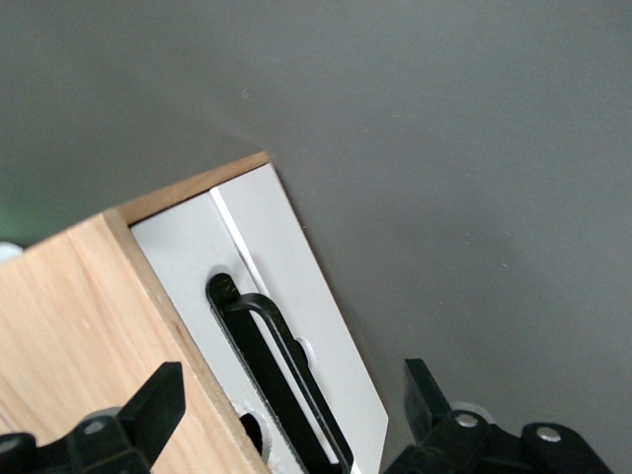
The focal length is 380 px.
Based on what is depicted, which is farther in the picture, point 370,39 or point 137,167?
point 137,167

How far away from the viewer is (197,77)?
37.7 cm

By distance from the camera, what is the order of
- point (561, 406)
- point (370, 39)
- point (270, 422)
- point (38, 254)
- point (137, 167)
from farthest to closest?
1. point (137, 167)
2. point (561, 406)
3. point (370, 39)
4. point (270, 422)
5. point (38, 254)

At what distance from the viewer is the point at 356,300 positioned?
1.360 ft

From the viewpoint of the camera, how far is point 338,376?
356 mm

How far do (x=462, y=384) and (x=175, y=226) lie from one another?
34.4 cm

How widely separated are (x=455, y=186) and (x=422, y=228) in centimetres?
5.0

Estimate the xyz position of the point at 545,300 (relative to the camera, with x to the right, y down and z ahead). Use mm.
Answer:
(212, 56, 355)

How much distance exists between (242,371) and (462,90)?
0.28m

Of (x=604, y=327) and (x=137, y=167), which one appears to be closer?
(x=604, y=327)

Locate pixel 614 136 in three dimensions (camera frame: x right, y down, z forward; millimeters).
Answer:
(229, -81, 294)

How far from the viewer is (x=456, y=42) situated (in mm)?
302

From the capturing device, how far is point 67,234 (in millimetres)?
215

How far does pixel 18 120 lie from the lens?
18.35 inches

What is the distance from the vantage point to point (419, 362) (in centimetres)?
14.5

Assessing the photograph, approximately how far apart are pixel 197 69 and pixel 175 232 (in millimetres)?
216

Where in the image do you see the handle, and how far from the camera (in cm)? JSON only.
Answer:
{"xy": [282, 380], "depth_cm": 27.2}

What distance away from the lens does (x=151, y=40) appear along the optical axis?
377mm
